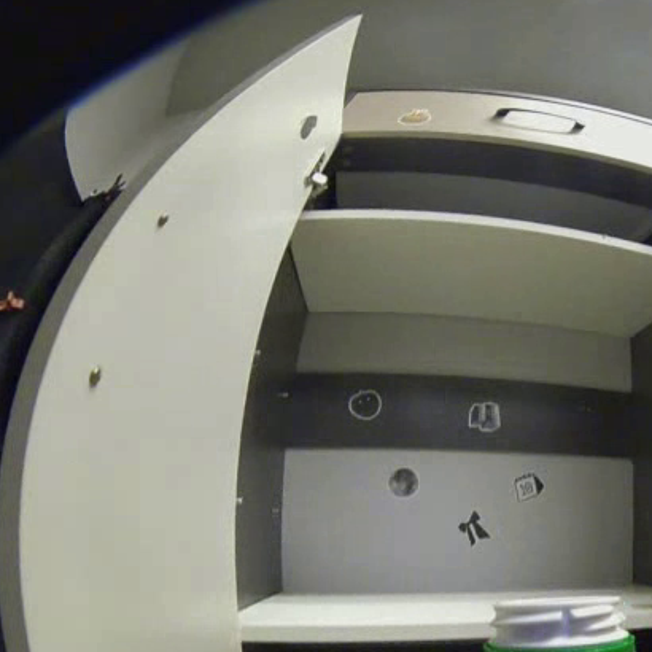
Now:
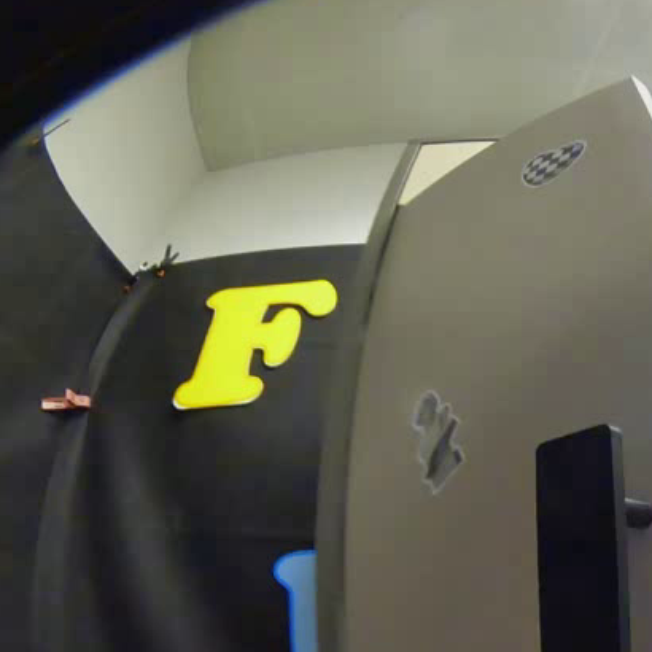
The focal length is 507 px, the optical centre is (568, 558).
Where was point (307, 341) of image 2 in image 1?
hidden
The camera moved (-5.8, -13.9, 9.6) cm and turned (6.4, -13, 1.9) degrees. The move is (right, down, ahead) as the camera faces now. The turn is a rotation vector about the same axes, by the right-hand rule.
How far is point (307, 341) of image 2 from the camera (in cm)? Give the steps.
Match in image 1: hidden, so can't triangulate
Estimated depth ≈ 85.6 cm
